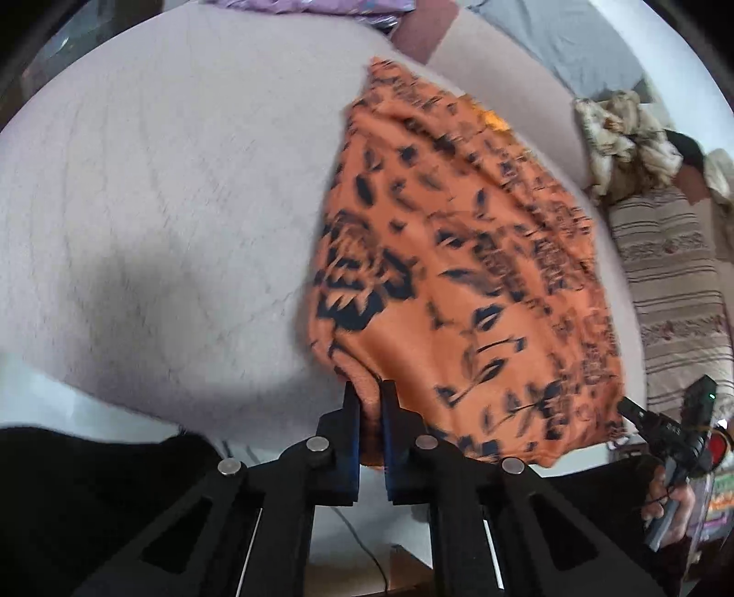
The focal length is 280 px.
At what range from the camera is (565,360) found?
224 millimetres

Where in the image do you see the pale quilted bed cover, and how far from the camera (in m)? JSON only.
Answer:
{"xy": [160, 206], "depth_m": 0.121}

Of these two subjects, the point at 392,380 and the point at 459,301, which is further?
the point at 459,301

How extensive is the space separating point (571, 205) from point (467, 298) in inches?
16.12

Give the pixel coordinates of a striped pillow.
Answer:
(670, 294)

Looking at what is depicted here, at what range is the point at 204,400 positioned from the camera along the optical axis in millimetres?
114

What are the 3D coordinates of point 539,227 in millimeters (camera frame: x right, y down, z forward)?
(213, -105, 285)

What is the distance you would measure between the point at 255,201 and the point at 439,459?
15.8cm

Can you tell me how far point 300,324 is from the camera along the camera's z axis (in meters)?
0.14

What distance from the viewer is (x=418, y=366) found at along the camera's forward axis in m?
0.14

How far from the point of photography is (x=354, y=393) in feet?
0.36

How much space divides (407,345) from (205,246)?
0.388 feet

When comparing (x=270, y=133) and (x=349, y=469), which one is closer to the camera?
(x=349, y=469)

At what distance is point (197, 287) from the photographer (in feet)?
0.40

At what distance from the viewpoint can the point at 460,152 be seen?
255 millimetres

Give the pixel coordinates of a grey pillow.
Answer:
(559, 41)

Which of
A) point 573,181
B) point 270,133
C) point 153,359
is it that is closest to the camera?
point 153,359

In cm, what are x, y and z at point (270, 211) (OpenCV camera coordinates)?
(-5.6, -6.0, 15.1)

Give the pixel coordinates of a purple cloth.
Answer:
[312, 6]

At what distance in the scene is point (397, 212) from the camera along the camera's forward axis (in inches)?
7.20

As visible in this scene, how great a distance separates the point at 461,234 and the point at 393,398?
0.502ft

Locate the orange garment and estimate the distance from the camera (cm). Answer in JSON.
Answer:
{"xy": [458, 256], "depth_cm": 19.5}

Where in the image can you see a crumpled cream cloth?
(619, 133)
